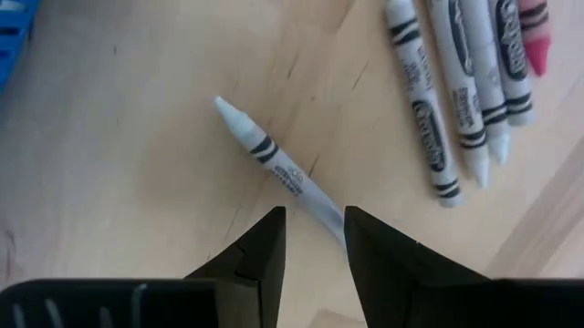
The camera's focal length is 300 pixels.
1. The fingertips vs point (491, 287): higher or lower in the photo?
higher
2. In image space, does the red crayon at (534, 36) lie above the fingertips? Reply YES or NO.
YES
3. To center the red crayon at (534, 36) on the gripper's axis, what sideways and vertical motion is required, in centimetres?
7.2 centimetres to the right, 6.2 centimetres up
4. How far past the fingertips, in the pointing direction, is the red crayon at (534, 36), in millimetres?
13 millimetres
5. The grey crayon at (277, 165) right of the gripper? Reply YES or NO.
NO
